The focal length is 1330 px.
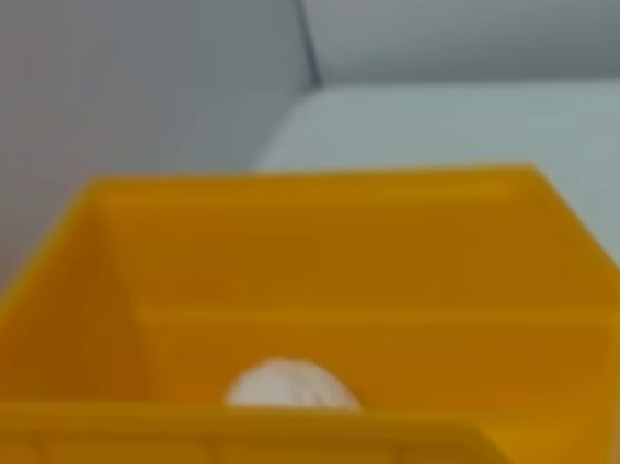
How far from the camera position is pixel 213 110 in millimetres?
746

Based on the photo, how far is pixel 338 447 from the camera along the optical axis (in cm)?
40.7

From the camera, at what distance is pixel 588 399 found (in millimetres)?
523

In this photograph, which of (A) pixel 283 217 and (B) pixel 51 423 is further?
(A) pixel 283 217

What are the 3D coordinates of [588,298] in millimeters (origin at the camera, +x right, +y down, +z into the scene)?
(107, 26, 510)

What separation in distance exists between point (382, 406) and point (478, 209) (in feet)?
0.36

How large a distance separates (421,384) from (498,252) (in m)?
0.07

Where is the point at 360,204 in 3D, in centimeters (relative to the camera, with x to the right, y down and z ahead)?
(1.9, -1.1, 51.0)

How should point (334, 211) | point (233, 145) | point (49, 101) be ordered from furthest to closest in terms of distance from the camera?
point (233, 145)
point (49, 101)
point (334, 211)

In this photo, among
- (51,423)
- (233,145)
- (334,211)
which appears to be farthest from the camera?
(233,145)

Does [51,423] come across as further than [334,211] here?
No

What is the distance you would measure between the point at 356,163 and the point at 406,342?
0.830 ft

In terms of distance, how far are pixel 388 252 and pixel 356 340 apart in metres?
0.05

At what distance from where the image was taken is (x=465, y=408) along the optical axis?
54.8cm

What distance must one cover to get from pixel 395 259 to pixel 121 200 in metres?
0.11

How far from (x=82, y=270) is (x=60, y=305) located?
2.1cm

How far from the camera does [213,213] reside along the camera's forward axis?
53.1 cm

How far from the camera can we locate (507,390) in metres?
0.54

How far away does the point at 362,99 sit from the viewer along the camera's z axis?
0.84m

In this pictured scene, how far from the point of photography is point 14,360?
19.00 inches

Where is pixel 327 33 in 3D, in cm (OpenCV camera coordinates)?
(1.1, -12.9, 86.8)

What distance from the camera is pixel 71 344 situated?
0.52 meters

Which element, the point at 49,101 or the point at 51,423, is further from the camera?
the point at 49,101
